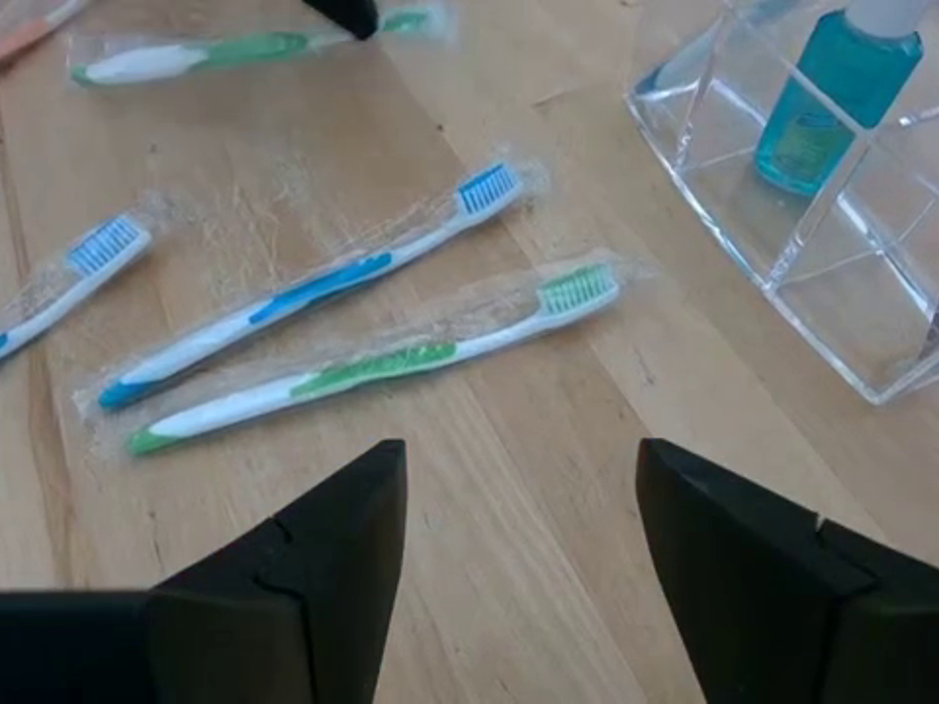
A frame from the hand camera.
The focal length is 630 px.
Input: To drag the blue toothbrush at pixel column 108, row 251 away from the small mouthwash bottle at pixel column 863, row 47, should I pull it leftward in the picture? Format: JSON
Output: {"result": "yes"}
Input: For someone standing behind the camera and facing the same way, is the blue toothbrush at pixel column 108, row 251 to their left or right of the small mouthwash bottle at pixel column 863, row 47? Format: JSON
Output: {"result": "left"}
